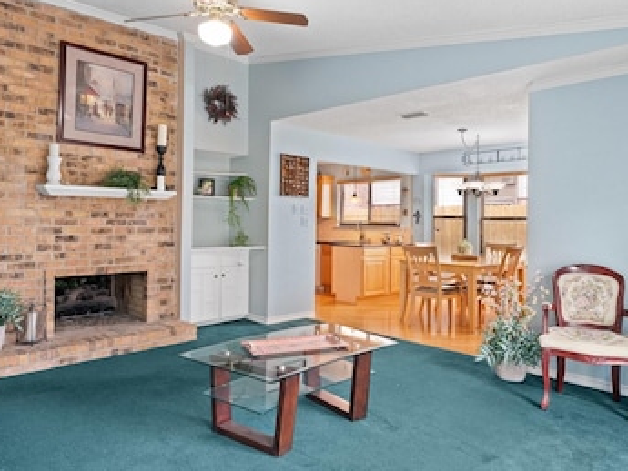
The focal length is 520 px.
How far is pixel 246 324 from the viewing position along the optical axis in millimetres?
5707

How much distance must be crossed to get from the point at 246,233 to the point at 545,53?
11.8 ft

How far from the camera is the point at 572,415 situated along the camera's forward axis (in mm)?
3194

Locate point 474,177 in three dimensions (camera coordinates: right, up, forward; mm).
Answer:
(2302, 838, 7473)

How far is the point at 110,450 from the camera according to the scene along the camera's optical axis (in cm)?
264

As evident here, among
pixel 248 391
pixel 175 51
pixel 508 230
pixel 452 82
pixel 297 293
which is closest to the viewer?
pixel 248 391

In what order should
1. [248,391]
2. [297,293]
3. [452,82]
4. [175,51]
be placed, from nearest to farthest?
[248,391] < [452,82] < [175,51] < [297,293]

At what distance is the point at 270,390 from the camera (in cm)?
302

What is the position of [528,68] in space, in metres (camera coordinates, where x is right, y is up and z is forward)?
(1.53, 1.20, 3.70)

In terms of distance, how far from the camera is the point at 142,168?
4.79 meters

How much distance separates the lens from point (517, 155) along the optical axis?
290 inches

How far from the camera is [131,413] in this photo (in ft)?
10.2

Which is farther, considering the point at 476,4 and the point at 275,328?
the point at 275,328

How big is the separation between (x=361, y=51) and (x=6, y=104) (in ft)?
9.55

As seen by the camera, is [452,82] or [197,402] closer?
[197,402]

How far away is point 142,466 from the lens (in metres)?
2.47

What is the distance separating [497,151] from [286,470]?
623 centimetres

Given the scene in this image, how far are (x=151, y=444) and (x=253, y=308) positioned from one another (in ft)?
10.7

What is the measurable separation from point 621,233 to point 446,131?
3.13 m

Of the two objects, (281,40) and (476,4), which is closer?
(476,4)

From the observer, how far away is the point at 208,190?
5834 mm

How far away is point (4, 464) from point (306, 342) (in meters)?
1.59

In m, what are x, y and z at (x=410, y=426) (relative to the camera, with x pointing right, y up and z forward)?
(0.55, -1.10, 3.00)
